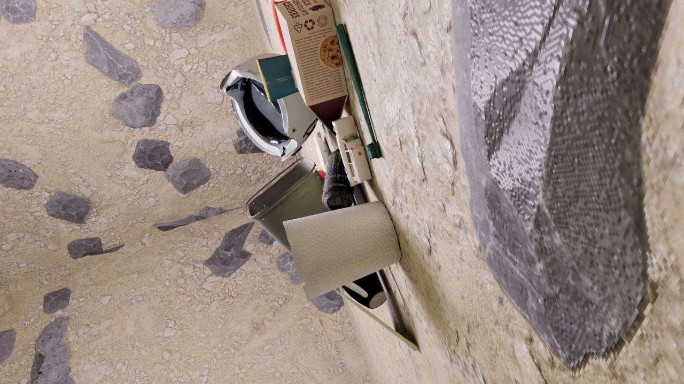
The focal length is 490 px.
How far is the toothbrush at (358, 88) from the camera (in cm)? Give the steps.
Edge pixels: (338, 25), (375, 158)
Actual span across the view ~ 19.1 cm
Span in the image = sqrt((375 - 338)**2 + (158 - 25)**2) = 138 px
Depth = focal length * actual span / span in the image = 490 * 19.1 / 138 = 67.8 cm
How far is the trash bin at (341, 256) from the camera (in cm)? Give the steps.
Edge pixels: (294, 261), (395, 229)
Actual span across the view ~ 17.1 cm
Span in the image = sqrt((395 - 294)**2 + (261 - 229)**2) = 106 px
Depth = focal length * actual span / span in the image = 490 * 17.1 / 106 = 79.0 cm
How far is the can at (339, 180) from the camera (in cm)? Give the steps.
Edge pixels: (334, 150), (346, 207)
Actual span across the view ~ 10.3 cm
Span in the image = sqrt((346 - 334)**2 + (207 - 150)**2) = 58 px
Depth = focal length * actual span / span in the image = 490 * 10.3 / 58 = 87.0 cm
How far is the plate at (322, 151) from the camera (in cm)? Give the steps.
Edge pixels: (315, 136), (325, 171)
Actual span across the view ~ 9.7 cm
Span in the image = sqrt((325 - 315)**2 + (171 - 136)**2) = 36 px
Depth = focal length * actual span / span in the image = 490 * 9.7 / 36 = 132.0 cm
